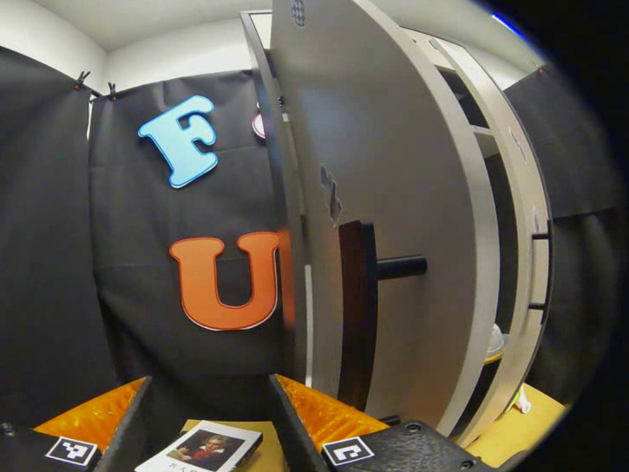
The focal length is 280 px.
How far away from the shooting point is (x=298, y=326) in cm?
29.3

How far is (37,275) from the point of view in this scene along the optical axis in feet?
1.262

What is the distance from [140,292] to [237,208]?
15.19 inches

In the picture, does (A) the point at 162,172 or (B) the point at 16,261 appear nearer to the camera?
(B) the point at 16,261

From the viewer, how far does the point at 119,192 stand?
2.122 ft

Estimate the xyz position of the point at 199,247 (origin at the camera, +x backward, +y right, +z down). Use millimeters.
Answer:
(-707, -310, 34)

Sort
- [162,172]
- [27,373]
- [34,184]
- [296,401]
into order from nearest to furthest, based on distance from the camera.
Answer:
[296,401] → [27,373] → [34,184] → [162,172]

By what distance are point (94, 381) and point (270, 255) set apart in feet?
2.108

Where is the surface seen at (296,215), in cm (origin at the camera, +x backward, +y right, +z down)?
(-30.2, -1.9, -2.5)

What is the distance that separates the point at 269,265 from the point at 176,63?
0.966 metres

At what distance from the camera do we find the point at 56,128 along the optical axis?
0.470 metres

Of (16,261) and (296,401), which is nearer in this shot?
(296,401)

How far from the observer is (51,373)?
344 millimetres

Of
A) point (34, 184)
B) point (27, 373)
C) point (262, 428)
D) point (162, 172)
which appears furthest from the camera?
point (162, 172)

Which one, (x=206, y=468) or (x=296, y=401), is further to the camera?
(x=206, y=468)

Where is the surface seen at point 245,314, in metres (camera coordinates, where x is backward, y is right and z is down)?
(-0.707, -0.179, 0.242)

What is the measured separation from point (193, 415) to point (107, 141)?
3.430 ft

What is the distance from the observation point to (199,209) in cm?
72.4

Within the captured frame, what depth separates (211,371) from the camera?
0.660 metres

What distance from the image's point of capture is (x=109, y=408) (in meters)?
0.063

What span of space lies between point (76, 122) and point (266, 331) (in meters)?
0.937

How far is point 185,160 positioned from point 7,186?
512 millimetres

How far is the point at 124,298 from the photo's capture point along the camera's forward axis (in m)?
0.612
